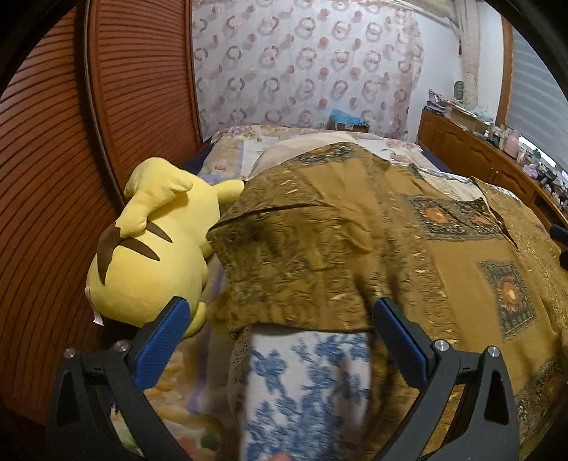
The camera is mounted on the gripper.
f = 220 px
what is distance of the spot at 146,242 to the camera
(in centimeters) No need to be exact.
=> 31
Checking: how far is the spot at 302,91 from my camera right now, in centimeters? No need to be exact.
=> 164
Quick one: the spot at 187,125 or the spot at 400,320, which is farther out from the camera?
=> spot at 187,125
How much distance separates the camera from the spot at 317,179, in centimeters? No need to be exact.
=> 21
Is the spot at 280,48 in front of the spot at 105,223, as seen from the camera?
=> No
